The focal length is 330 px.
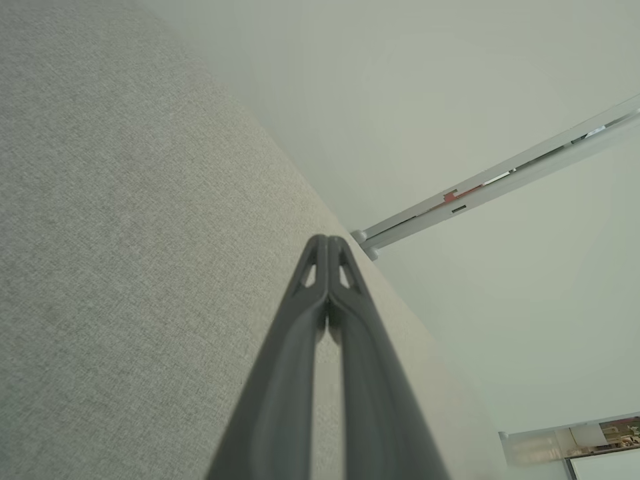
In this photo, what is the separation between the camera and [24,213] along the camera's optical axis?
0.176m

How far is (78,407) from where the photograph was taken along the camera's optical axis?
0.540 ft

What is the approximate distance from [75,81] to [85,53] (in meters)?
0.040

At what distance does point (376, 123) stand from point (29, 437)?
2.434 feet

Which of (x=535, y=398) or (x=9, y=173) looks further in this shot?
(x=535, y=398)

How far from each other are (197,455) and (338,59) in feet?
2.330

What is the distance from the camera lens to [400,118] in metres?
0.722

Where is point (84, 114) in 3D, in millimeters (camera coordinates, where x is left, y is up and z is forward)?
(174, 93, 230)

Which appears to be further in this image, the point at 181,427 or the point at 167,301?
the point at 167,301

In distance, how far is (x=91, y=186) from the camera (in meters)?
0.212

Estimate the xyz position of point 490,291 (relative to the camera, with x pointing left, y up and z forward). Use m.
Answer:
(-0.498, -0.151, 0.953)

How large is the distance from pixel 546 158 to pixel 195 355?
2.675ft

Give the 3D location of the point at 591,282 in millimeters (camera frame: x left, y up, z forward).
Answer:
(-739, -115, 872)

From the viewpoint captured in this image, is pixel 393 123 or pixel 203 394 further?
pixel 393 123

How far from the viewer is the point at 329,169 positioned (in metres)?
0.824

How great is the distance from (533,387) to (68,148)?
1445mm

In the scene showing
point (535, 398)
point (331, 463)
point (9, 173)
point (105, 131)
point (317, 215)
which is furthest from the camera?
point (535, 398)

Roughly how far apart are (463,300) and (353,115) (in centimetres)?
64.1

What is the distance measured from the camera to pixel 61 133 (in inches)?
8.31

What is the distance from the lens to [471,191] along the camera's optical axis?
79.3cm

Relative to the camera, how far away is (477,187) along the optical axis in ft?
2.574

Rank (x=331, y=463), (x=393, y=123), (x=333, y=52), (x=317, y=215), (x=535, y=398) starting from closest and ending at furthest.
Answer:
(x=331, y=463) < (x=317, y=215) < (x=333, y=52) < (x=393, y=123) < (x=535, y=398)

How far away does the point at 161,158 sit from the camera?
267 mm
